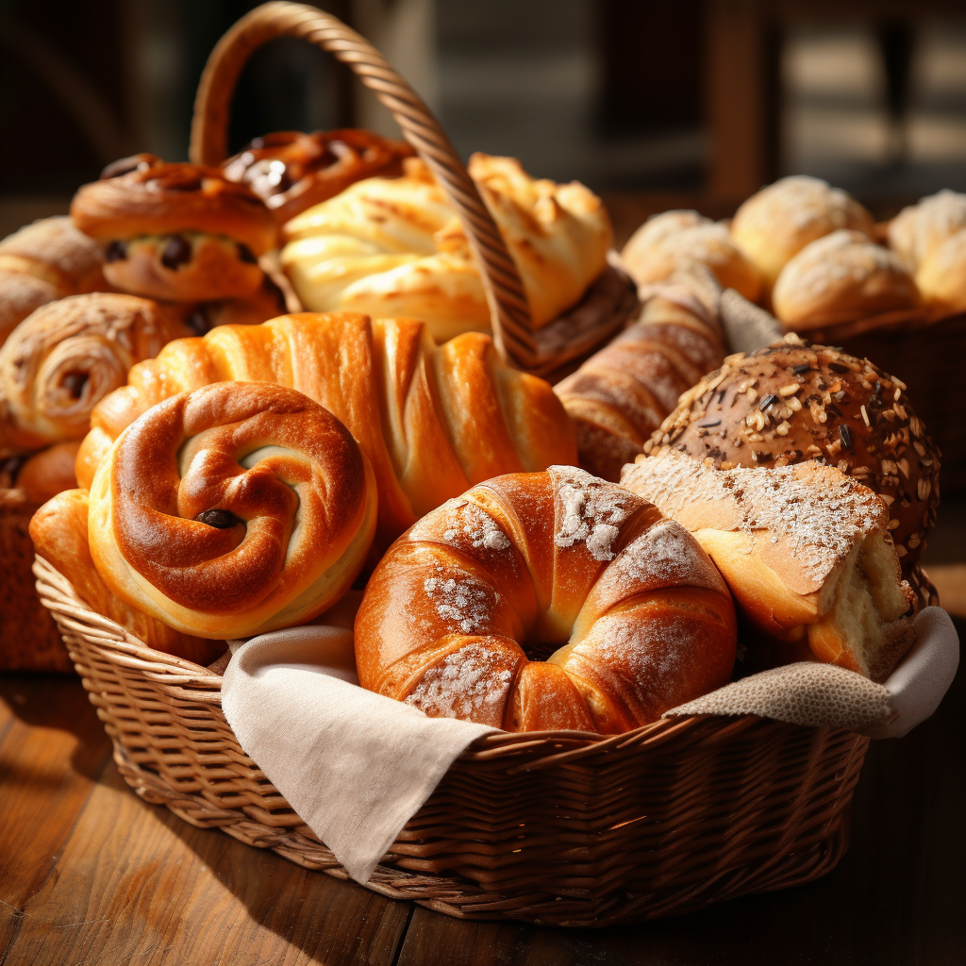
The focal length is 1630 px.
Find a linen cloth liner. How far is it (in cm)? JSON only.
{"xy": [412, 753], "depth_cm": 55.0}
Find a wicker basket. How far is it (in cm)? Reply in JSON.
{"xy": [504, 796], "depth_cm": 56.5}
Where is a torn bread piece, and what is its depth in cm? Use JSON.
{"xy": [795, 555], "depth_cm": 59.6}
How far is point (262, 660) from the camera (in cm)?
60.7
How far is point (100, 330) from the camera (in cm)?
76.2
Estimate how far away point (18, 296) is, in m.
0.833
